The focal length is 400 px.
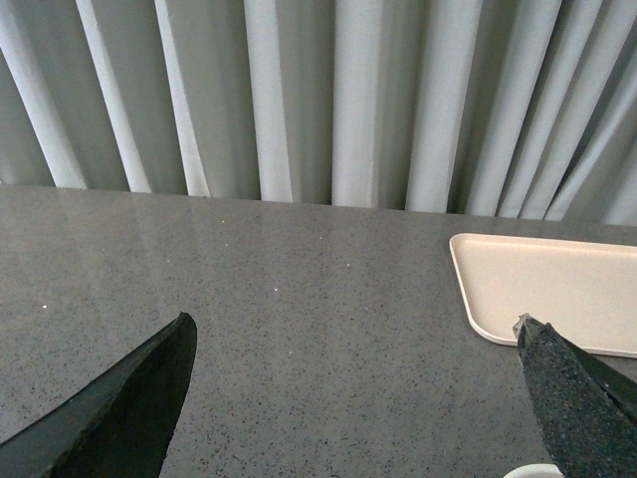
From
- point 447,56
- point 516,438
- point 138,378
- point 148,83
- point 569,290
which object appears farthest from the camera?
point 148,83

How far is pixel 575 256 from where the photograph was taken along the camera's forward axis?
56.6cm

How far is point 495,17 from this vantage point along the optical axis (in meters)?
0.53

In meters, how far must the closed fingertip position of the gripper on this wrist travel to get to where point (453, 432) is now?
0.28

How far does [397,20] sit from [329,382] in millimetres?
478

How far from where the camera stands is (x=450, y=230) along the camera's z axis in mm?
629

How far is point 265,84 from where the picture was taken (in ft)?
1.93

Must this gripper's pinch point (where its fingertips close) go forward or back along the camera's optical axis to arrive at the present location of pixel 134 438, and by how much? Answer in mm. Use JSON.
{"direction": "back", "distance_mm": 28}

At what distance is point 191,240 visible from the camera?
596 millimetres

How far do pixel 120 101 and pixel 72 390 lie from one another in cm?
45.9

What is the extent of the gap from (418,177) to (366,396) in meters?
0.41

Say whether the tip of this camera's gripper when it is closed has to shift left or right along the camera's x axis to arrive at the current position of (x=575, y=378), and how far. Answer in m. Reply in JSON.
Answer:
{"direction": "right", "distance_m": 0.043}

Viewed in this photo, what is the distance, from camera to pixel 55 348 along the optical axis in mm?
406

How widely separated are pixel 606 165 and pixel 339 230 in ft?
1.40

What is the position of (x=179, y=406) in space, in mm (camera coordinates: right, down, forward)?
(-32, 37, 91)

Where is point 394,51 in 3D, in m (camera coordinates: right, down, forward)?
(0.110, -0.277, 0.564)

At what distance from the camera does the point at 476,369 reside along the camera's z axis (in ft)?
1.26

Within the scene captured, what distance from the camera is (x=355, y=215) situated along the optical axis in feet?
2.21

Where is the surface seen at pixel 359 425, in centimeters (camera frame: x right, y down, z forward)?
(3.5, 15.2, 33.3)

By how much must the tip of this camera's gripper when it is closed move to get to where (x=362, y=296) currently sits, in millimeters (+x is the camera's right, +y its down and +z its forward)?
(46, 40, 379)

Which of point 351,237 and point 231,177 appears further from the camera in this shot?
point 231,177

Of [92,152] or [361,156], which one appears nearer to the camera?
[361,156]

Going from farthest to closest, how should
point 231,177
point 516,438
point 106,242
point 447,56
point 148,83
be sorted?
point 231,177
point 148,83
point 106,242
point 447,56
point 516,438

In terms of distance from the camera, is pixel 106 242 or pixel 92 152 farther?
pixel 92 152

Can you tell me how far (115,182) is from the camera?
0.77 metres

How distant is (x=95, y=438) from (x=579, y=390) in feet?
0.29

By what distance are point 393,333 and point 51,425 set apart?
39.0 centimetres
